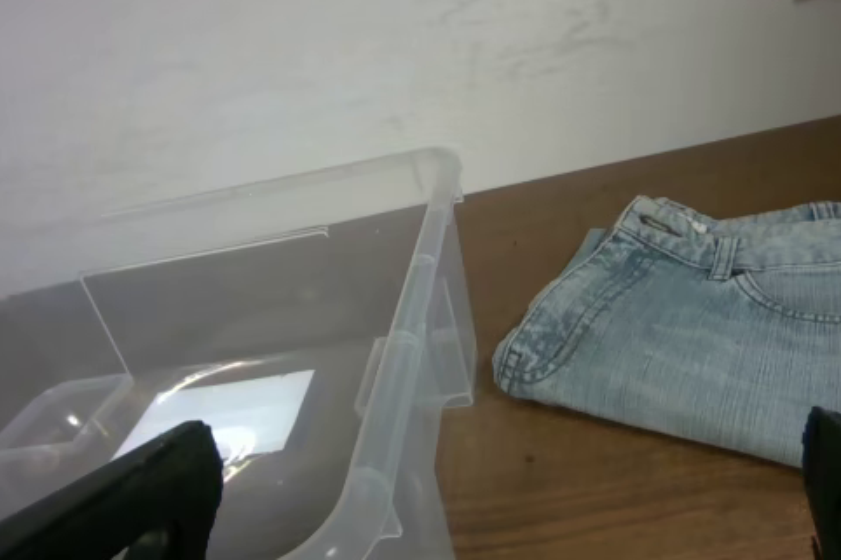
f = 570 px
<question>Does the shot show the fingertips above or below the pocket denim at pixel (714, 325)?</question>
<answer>Below.</answer>
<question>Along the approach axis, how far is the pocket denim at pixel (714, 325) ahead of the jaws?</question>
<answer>19.0cm.</answer>
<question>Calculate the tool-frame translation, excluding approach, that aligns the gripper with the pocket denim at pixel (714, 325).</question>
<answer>12.2cm right / 9.6cm down.</answer>
